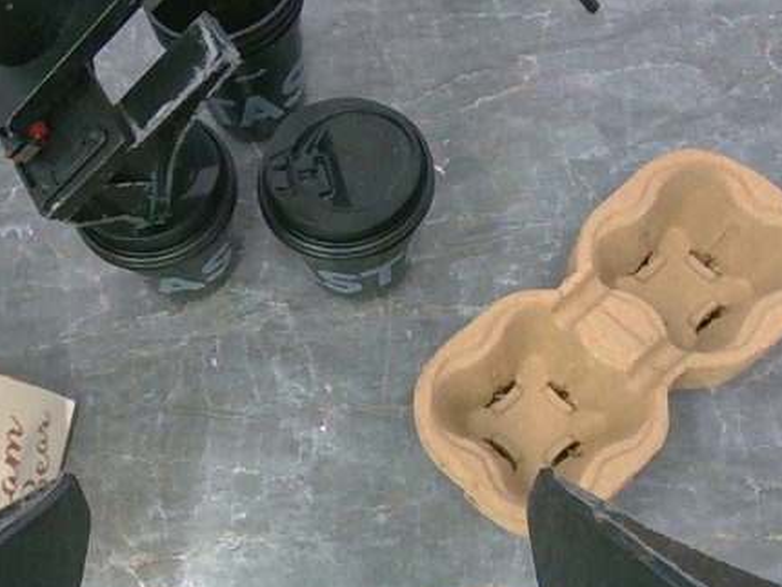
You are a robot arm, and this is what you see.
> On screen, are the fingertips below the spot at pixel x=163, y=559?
no
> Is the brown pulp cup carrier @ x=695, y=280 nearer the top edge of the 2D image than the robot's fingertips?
yes
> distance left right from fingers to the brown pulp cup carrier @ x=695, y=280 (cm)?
20.7 centimetres to the right
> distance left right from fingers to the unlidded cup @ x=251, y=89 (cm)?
3.6 centimetres to the left
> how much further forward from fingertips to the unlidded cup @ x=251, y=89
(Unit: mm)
355 millimetres
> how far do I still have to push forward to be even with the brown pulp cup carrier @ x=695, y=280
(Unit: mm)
238 millimetres
